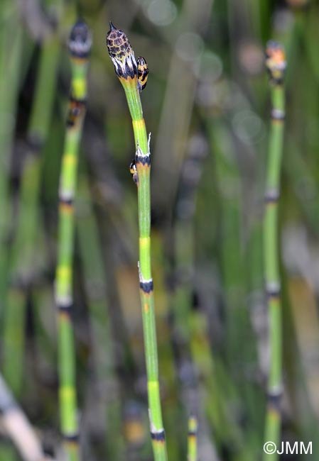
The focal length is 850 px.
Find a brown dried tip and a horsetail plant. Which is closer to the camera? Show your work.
Brown dried tip: at (121, 53), depth ≈ 24.9 cm
Horsetail plant: at (272, 240), depth ≈ 34.5 cm
Depths: 24.9 < 34.5
Answer: brown dried tip
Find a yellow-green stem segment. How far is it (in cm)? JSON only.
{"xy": [142, 182], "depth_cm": 26.1}
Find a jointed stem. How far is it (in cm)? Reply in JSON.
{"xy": [66, 237], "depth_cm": 35.0}
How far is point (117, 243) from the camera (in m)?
0.467
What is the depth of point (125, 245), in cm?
46.2
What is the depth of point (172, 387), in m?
0.416
